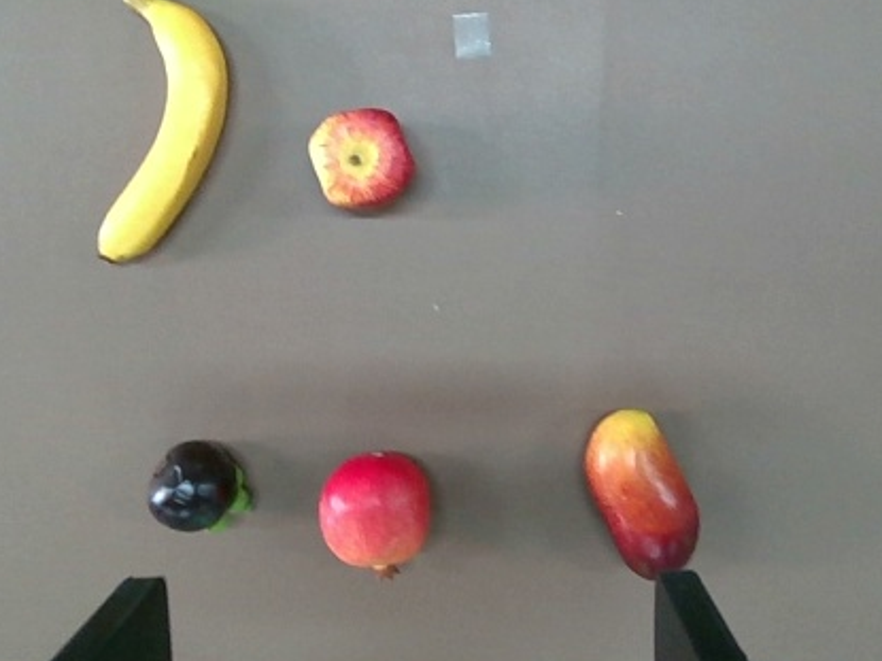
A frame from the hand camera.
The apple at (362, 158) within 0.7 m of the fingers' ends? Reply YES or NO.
YES

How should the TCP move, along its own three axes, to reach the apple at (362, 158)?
0.059 m to the left, then 0.108 m up, then 0.369 m forward

